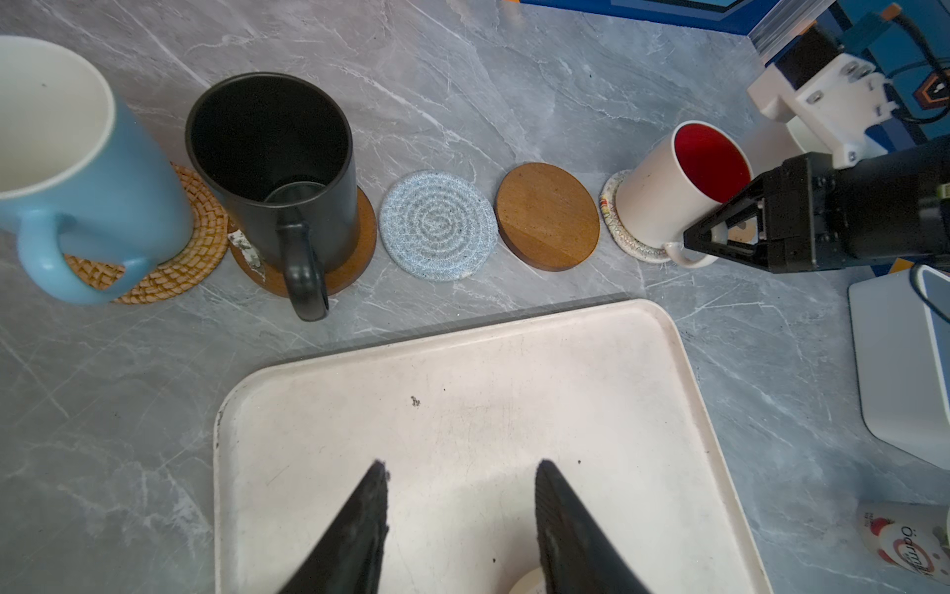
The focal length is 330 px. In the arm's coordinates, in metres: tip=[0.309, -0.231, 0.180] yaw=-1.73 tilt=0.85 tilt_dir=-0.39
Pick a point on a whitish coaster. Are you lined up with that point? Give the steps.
Whitish coaster: at (616, 226)
Spot straight below the gripper: (403, 448)
Error right in the picture ≈ 0.210 m
Error up in the picture ≈ 0.196 m
Picture right, in the arm's axes = (cos(yaw), sin(yaw)) = (cos(-1.73), sin(-1.73)) = (-0.159, -0.987)
Picture up, in the arm's axes = (-sin(yaw), cos(yaw)) = (0.987, -0.159)
Move = error right * picture right + error up * picture up = 0.210 * (-0.159, -0.987) + 0.196 * (0.987, -0.159) = (0.160, -0.238) m
Target = tip + move = (0.309, -0.231) + (0.160, -0.238) = (0.469, -0.469) m
Distance to move = sqrt(0.160^2 + (-0.238)^2) = 0.287 m
Lined up (within 0.02 m)? 0.287 >= 0.02, so no
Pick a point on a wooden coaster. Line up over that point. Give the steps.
Wooden coaster: at (362, 246)
Spot straight below the gripper: (403, 448)
Error right in the picture ≈ -0.042 m
Error up in the picture ≈ 0.142 m
Picture right, in the arm's axes = (cos(yaw), sin(yaw)) = (cos(-1.73), sin(-1.73)) = (-0.159, -0.987)
Picture up, in the arm's axes = (-sin(yaw), cos(yaw)) = (0.987, -0.159)
Move = error right * picture right + error up * picture up = -0.042 * (-0.159, -0.987) + 0.142 * (0.987, -0.159) = (0.147, 0.019) m
Target = tip + move = (0.309, -0.231) + (0.147, 0.019) = (0.456, -0.212) m
Distance to move = sqrt(0.147^2 + 0.019^2) = 0.148 m
Lined up to begin with (within 0.02 m)? 0.148 >= 0.02, so no
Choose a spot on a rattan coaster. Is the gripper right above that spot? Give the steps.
Rattan coaster: at (201, 231)
Spot straight below the gripper: (403, 448)
Error right in the picture ≈ -0.160 m
Error up in the picture ≈ 0.143 m
Picture right, in the arm's axes = (cos(yaw), sin(yaw)) = (cos(-1.73), sin(-1.73)) = (-0.159, -0.987)
Picture up, in the arm's axes = (-sin(yaw), cos(yaw)) = (0.987, -0.159)
Move = error right * picture right + error up * picture up = -0.160 * (-0.159, -0.987) + 0.143 * (0.987, -0.159) = (0.167, 0.135) m
Target = tip + move = (0.309, -0.231) + (0.167, 0.135) = (0.476, -0.096) m
Distance to move = sqrt(0.167^2 + 0.135^2) = 0.215 m
Lined up (within 0.02 m)? 0.215 >= 0.02, so no
